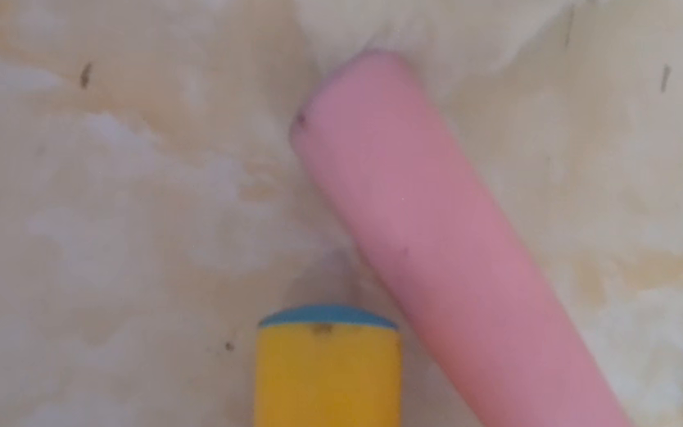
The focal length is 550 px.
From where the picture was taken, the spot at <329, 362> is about 0.080 m away.
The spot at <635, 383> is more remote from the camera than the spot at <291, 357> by 0.034 m.
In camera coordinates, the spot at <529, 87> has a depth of 0.130 m.
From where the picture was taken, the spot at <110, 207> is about 0.107 m away.
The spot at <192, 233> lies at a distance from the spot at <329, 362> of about 0.043 m.
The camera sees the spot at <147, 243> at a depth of 0.106 m.
